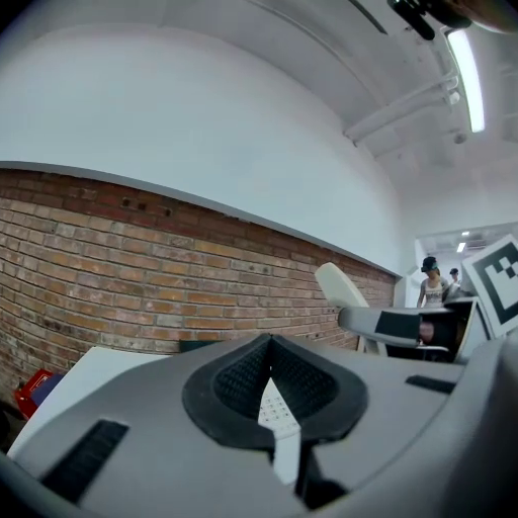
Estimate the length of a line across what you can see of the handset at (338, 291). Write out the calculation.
Actual size ≈ 3.6 cm
Endpoints: (328, 300), (351, 280)
Apparent size = √((351 - 328)² + (300 - 280)²) = 30 px
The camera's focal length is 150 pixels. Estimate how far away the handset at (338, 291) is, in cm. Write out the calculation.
Distance = focal length · actual size / apparent size = 150 · 3.6 / 30 = 18.0 cm
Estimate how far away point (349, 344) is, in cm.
129.8
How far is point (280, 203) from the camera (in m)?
0.763
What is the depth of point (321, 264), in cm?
111.2
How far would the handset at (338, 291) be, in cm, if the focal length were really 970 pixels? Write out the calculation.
Distance = focal length · actual size / apparent size = 970 · 3.6 / 30 = 116.4 cm
